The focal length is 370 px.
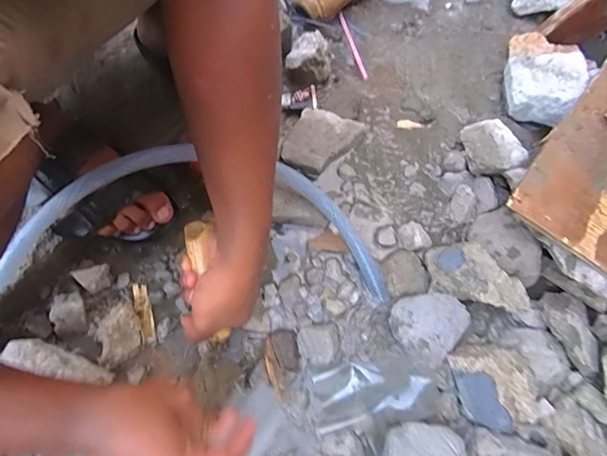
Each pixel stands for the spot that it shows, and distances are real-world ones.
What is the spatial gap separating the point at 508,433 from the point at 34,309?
54.3 cm

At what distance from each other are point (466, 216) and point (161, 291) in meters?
0.411

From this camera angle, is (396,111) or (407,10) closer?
(396,111)

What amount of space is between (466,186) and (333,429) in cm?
34.7

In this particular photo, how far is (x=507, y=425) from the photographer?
0.407 m

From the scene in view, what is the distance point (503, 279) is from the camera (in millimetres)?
444

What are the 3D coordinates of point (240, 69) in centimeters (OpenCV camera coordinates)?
(-4.3, -10.7, 24.2)

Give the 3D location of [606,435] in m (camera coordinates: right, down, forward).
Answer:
(0.307, 0.210, 0.409)

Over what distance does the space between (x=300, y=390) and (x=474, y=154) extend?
1.249ft

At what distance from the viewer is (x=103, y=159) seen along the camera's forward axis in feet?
1.325

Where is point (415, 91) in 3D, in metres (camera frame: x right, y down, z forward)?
(0.183, -0.226, 0.609)

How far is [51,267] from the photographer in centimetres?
41.8

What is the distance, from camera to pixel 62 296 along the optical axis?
1.356 ft

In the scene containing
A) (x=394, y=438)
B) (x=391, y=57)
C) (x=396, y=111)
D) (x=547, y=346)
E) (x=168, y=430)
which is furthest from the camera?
(x=391, y=57)

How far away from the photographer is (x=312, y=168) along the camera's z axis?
512mm

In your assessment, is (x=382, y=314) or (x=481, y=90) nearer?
(x=382, y=314)

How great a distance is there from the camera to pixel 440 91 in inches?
23.83

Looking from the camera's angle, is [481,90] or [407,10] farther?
[407,10]

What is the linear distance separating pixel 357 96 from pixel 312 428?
47.5 cm

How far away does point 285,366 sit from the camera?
1.398 feet

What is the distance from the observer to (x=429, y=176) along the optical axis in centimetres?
53.8

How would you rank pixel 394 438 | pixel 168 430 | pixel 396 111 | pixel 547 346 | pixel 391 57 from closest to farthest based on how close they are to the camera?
pixel 168 430
pixel 394 438
pixel 547 346
pixel 396 111
pixel 391 57

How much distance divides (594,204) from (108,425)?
51.2 centimetres
